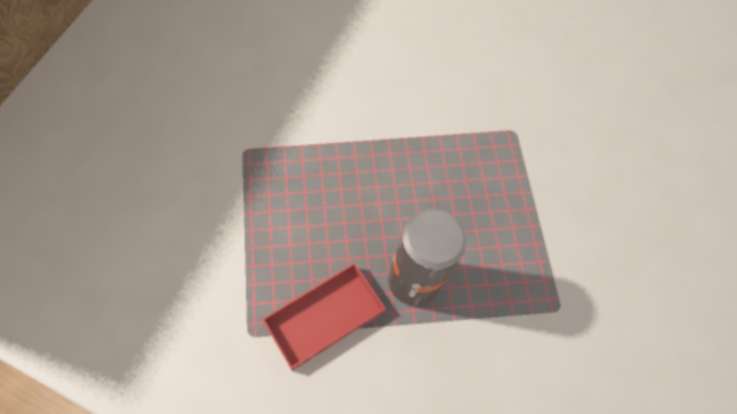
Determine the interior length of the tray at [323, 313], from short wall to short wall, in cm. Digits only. 10
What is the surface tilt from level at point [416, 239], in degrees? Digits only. 2
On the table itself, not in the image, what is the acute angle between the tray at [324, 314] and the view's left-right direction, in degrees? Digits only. 34
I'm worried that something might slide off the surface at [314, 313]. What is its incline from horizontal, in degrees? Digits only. 0
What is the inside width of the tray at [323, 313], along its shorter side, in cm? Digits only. 5
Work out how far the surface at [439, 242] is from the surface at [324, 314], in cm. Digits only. 16
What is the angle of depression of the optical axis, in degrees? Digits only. 67
